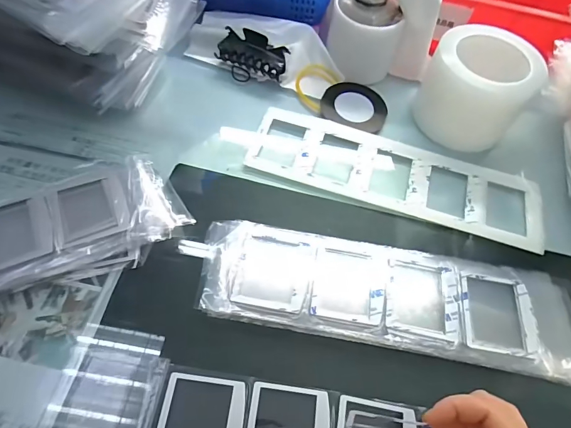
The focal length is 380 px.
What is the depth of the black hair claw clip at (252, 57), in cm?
47.2
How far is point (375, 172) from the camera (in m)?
0.411
